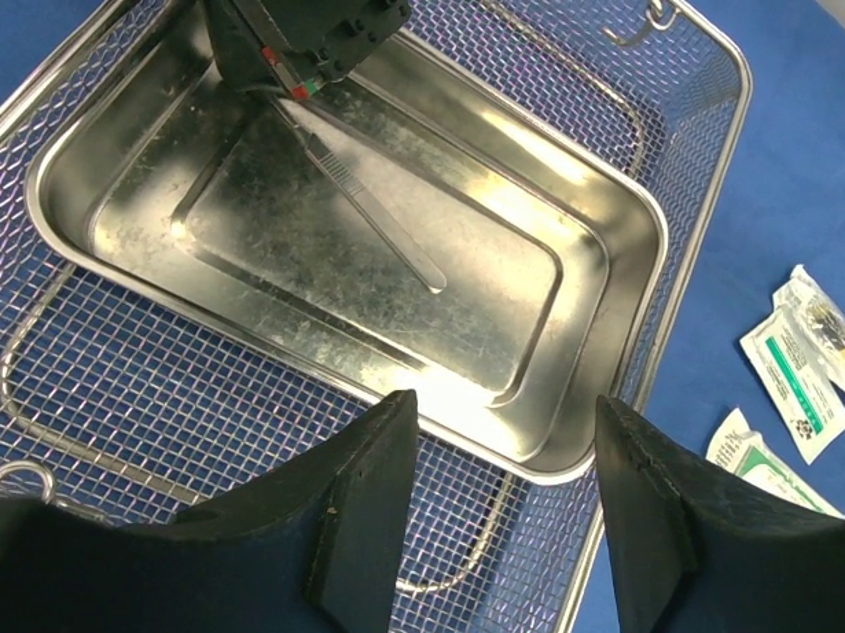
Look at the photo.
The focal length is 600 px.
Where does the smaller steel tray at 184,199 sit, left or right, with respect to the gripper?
left
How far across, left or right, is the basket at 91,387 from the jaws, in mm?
163 left
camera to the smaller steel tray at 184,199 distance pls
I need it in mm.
254
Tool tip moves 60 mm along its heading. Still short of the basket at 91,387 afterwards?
no
